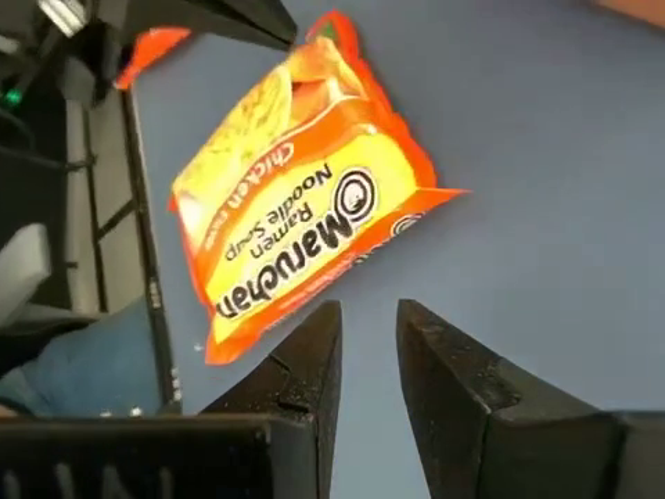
Please tell me the depth of pixel <212, 307> as seen from the camera. Measure in cm. 22.0
Pixel <259, 313> is how far from the camera in cm? 20.6
Compute the norm of the vector from pixel <525, 230> to pixel <259, 313>. Measure in cm. 11.7
Checking: how far is pixel <525, 230> from my camera right now in cm? 16.5
At what distance from the camera does pixel <486, 429> appear in cm? 6.1
How far does the camera sit from pixel <384, 307> in cm? 19.8
Which is the closer of the two, pixel <650, 437> or pixel <380, 318>? pixel <650, 437>
